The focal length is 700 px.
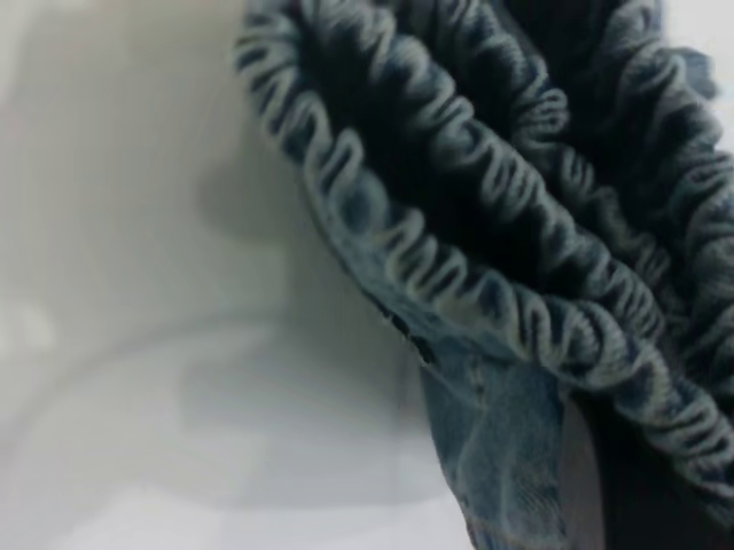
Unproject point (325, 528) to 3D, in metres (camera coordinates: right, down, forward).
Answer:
(-0.017, 0.085, 0.243)

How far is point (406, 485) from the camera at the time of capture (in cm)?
25.3

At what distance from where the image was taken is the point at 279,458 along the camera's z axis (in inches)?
9.07

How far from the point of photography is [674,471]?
0.103 meters

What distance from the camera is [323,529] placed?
243mm

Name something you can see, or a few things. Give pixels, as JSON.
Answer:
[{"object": "waistband", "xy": [482, 229]}]

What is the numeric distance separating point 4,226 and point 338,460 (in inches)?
4.97

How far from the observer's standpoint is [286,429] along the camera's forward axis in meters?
0.231

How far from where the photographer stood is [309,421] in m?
0.234

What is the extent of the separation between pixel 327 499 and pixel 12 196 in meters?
0.137

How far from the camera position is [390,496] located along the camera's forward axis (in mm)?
251

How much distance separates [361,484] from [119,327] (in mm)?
100

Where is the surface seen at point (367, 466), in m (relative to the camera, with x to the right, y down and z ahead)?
(-0.002, 0.064, 0.246)

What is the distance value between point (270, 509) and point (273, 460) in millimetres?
17

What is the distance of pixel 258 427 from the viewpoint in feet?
0.741
